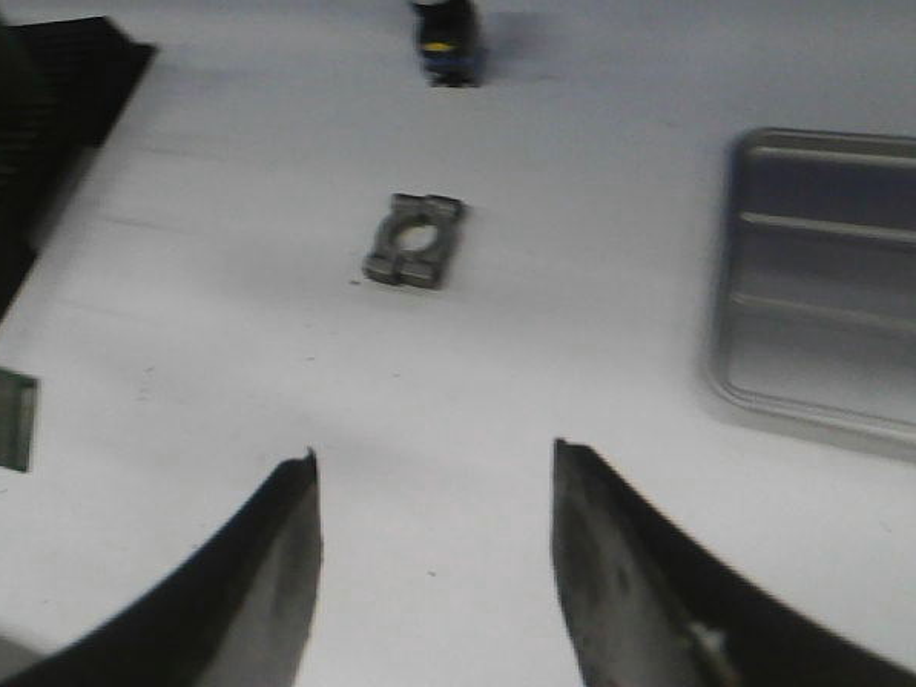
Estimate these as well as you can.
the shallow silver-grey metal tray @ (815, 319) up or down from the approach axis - Down
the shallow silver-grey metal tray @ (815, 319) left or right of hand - Right
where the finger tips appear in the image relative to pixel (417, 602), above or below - Above
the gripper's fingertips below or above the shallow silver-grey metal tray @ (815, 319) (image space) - Below
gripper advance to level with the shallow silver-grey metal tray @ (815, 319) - 21.4 centimetres
